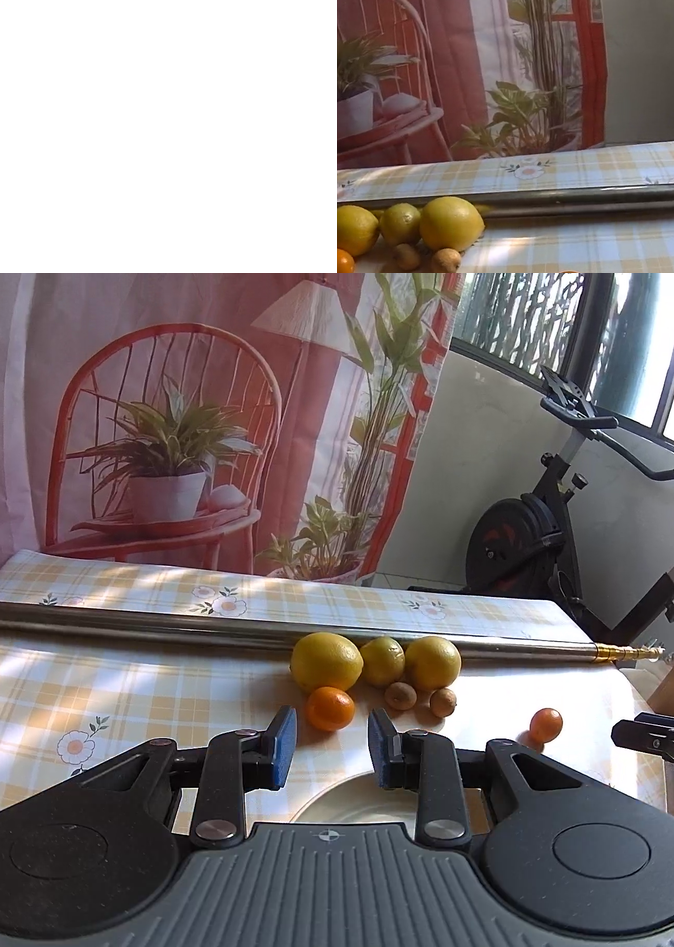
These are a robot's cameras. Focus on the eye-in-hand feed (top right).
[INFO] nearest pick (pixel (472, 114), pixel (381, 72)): Pixel (381, 72).
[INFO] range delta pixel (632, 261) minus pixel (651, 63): -102.2 centimeters.
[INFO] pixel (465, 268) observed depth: 32.9 centimeters.
